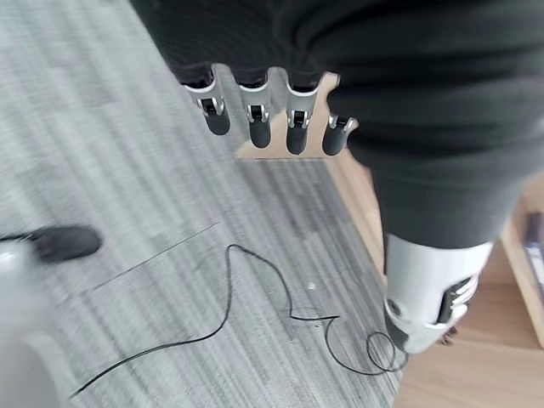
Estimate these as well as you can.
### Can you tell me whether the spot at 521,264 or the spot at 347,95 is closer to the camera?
spot at 347,95

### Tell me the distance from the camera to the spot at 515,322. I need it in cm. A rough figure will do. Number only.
90

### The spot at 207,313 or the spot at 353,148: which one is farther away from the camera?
spot at 207,313

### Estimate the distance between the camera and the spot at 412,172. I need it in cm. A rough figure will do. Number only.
6

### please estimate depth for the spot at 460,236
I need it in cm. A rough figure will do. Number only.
7

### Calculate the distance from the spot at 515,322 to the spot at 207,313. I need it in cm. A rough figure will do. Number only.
101

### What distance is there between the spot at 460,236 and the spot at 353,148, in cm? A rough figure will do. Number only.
3

